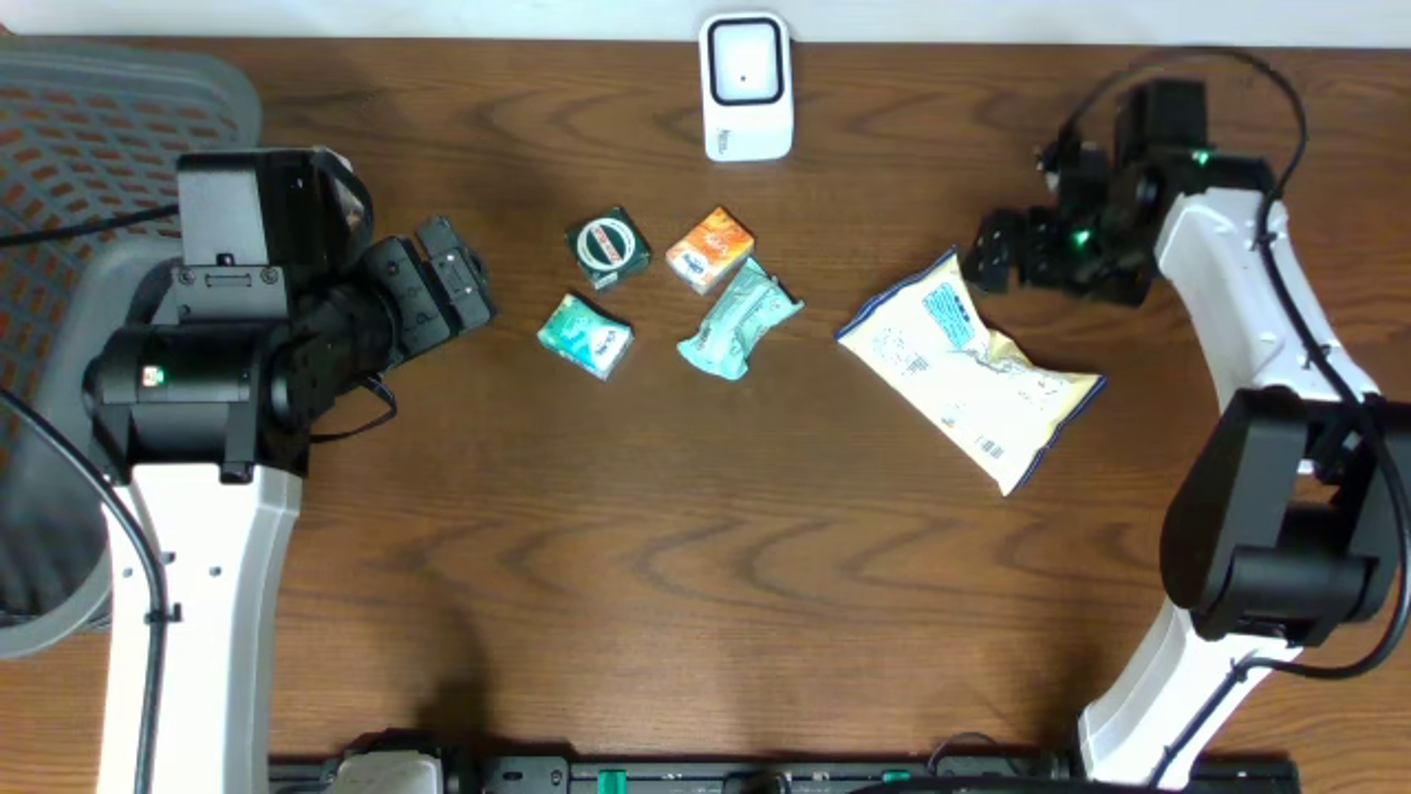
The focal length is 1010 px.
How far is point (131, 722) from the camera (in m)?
0.38
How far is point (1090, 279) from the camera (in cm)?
77.9
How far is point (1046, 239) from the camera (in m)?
0.80
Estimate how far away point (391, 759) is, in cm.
66.9
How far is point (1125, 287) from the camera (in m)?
0.81
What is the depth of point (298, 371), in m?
0.43
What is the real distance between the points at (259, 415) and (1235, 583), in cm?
46.2
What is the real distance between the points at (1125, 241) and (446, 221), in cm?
46.9
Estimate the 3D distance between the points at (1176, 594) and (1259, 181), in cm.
26.7
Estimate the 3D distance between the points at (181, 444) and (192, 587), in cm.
5.7
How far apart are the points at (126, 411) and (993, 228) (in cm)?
63.1
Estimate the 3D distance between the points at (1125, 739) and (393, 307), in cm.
52.3
